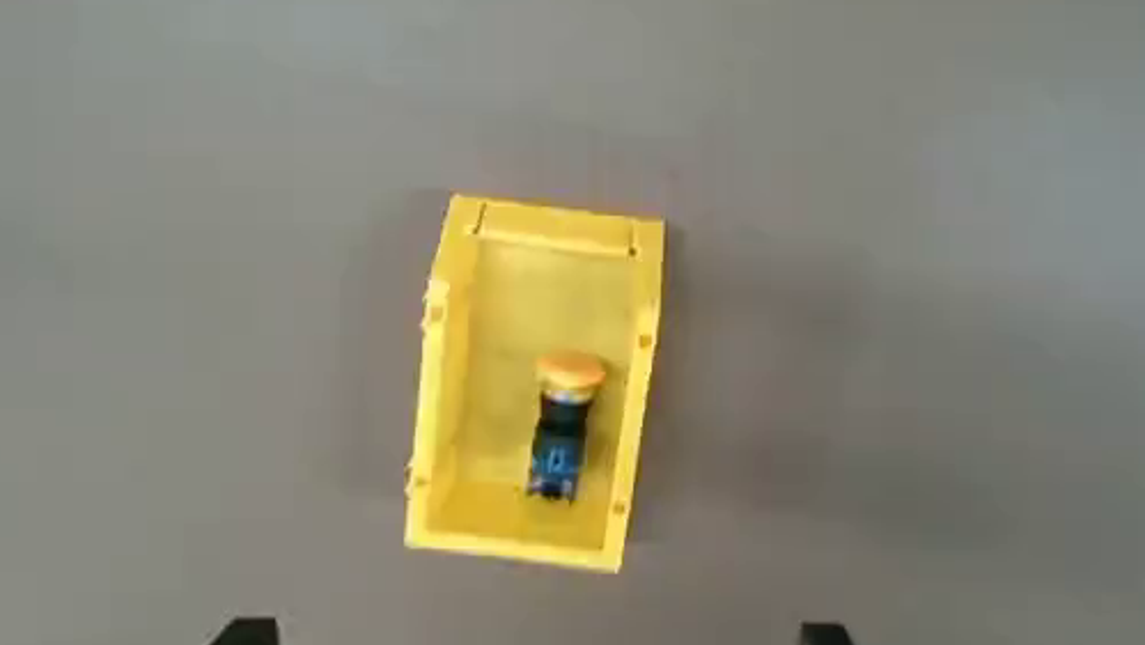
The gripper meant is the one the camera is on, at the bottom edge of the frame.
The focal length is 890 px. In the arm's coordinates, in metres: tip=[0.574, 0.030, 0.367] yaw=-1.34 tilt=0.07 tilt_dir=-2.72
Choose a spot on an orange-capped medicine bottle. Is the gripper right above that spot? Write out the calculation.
Orange-capped medicine bottle: at (558, 425)
Going straight down, the gripper lands at: (579, 316)
Error right in the image: about -0.011 m
Error up in the image: about -0.057 m
Image right, in the arm's axes = (cos(yaw), sin(yaw)) = (cos(-1.34), sin(-1.34)) = (0.229, -0.973)
Image up, in the arm's axes = (-sin(yaw), cos(yaw)) = (0.973, 0.229)
Move = error right * image right + error up * image up = -0.011 * (0.229, -0.973) + (-0.057) * (0.973, 0.229) = (-0.058, -0.002) m
Target = tip + move = (0.574, 0.030) + (-0.058, -0.002) = (0.516, 0.028) m
Distance to move = sqrt((-0.058)^2 + (-0.002)^2) = 0.058 m
Lined up (within 0.02 m)? 0.058 >= 0.02, so no
